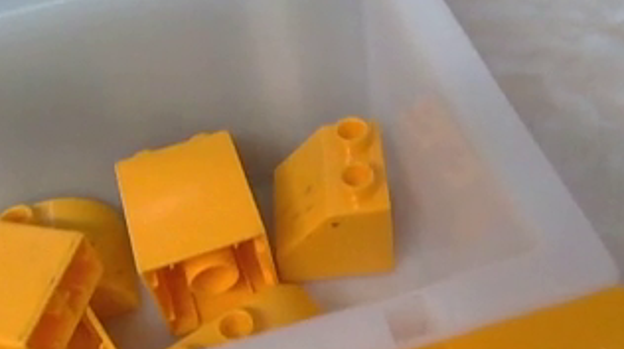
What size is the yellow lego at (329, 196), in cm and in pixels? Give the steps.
Actual size: about 4.0 cm
Edges: (322, 127), (338, 274)
Size in the image = sqrt((338 - 322)^2 + (274 - 127)^2) = 148 px
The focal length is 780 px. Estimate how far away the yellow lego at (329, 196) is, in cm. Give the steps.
Distance from the camera = focal length * actual size / size in the image = 780 * 4.0 / 148 = 21.1 cm
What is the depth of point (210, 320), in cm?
20.5
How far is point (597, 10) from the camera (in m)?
0.290
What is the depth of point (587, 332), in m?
0.117
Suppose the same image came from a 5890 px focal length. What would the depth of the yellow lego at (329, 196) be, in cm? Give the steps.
Distance from the camera = focal length * actual size / size in the image = 5890 * 4.0 / 148 = 159.2 cm
